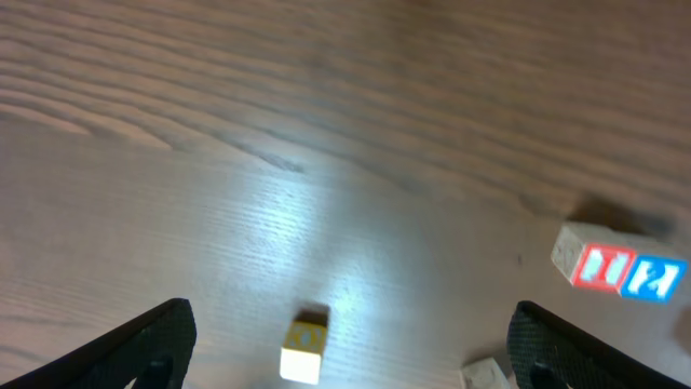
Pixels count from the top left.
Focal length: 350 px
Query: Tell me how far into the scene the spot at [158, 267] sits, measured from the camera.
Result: approx. 28.6 cm
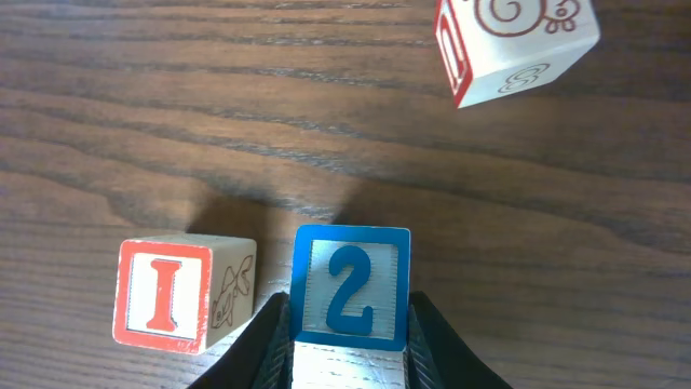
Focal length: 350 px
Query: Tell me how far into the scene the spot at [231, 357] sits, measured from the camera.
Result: approx. 6.5 cm
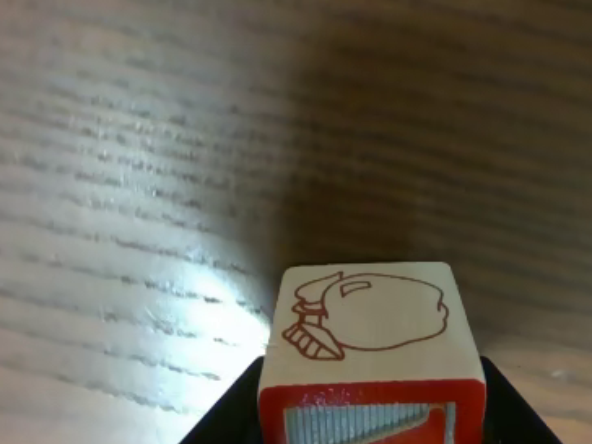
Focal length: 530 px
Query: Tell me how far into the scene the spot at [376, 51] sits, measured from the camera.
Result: approx. 8.0 cm
